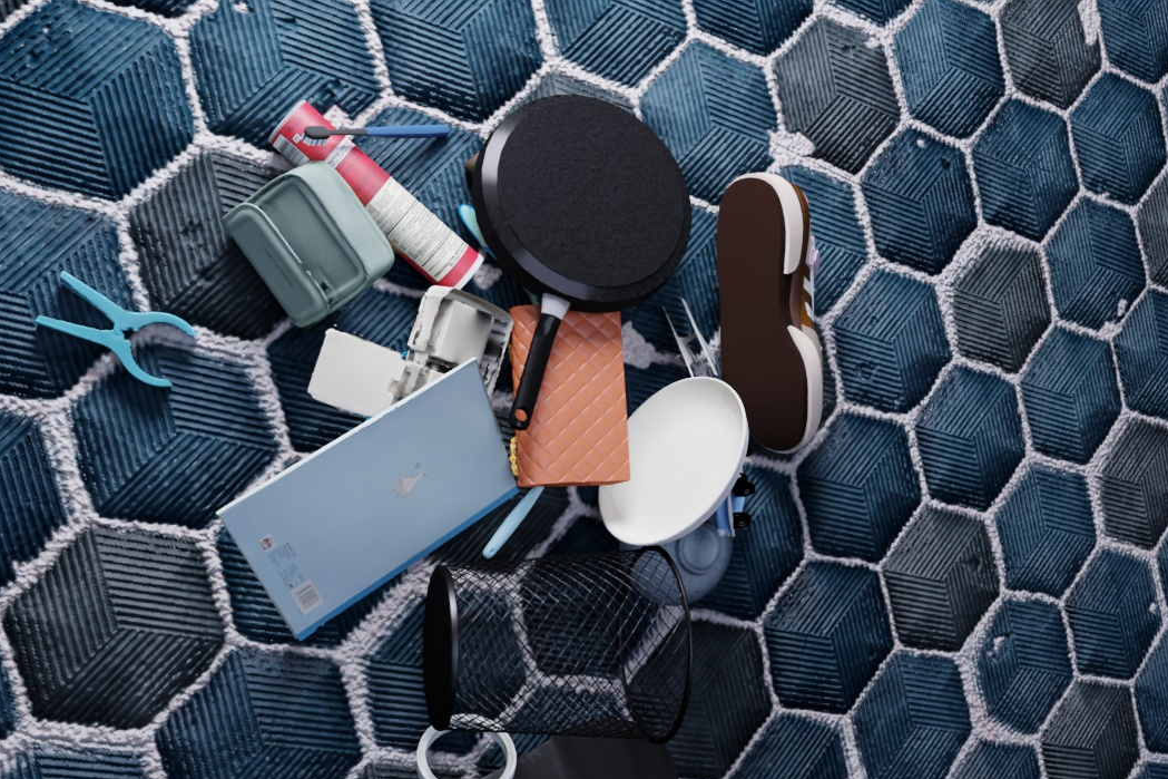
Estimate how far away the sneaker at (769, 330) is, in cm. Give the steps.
Opposite edges: (758, 173), (778, 453)
Physical size across the line of sight ≈ 30.2 cm
Apparent size = √((778 − 758)² + (453 − 173)²) = 281 px
Focal length ≈ 1020 px
Depth = focal length × physical size / apparent size = 1020 × 30.2 / 281 = 109.6 cm
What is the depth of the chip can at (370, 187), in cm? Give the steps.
Opposite edges: (283, 118), (469, 279)
Physical size across the line of sight ≈ 22.8 cm
Apparent size = √((469 − 283)² + (279 − 118)²) = 246 px
Depth = focal length × physical size / apparent size = 1020 × 22.8 / 246 = 94.5 cm
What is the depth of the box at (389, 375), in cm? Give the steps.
Opposite edges: (313, 369), (510, 335)
Physical size across the line of sight ≈ 18.1 cm
Apparent size = √((510 − 313)² + (369 − 335)²) = 200 px
Depth = focal length × physical size / apparent size = 1020 × 18.1 / 200 = 92.3 cm
